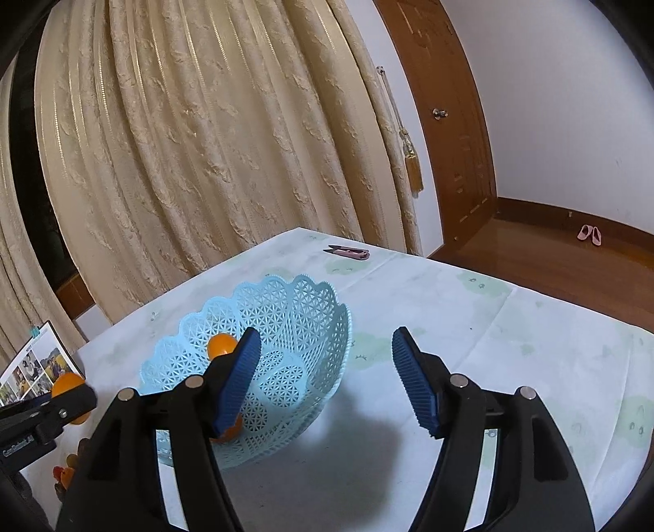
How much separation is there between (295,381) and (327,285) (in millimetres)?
89

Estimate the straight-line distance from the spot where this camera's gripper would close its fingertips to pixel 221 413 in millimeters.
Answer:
73

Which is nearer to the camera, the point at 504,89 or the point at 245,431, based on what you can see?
the point at 245,431

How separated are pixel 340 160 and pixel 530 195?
1883 mm

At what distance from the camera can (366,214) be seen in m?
0.917

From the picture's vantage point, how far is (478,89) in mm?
1445

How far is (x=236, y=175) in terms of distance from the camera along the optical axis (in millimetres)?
720

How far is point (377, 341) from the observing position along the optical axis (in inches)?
8.67

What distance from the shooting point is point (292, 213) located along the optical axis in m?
0.824

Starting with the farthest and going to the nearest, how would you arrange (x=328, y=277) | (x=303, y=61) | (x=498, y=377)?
(x=303, y=61)
(x=328, y=277)
(x=498, y=377)

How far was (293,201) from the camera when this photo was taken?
0.796 meters

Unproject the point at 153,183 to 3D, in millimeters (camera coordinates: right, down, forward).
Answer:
(-432, -214, 502)

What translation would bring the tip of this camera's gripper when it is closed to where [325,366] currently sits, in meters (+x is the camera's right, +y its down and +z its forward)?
(0.000, 0.041, 0.060)

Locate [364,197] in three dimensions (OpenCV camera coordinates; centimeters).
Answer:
(14.7, -26.1, 89.0)

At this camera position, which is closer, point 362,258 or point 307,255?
point 362,258

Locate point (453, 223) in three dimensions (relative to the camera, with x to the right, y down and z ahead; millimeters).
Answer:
(861, -299, 1509)

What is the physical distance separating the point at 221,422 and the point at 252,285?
223mm

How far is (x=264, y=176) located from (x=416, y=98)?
1.009 meters

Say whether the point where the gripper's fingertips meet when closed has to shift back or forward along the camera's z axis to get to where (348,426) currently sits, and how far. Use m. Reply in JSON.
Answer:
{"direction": "forward", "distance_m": 0.025}

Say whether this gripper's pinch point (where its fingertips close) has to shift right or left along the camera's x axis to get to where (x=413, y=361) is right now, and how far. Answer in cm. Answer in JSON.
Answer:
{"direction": "right", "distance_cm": 3.3}

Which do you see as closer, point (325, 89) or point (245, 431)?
point (245, 431)

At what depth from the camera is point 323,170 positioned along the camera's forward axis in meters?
0.804

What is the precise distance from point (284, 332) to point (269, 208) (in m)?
0.625

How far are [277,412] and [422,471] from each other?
120 millimetres

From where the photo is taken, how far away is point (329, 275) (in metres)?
0.356

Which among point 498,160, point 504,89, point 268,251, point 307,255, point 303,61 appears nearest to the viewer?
point 307,255

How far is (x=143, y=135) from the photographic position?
44.4cm
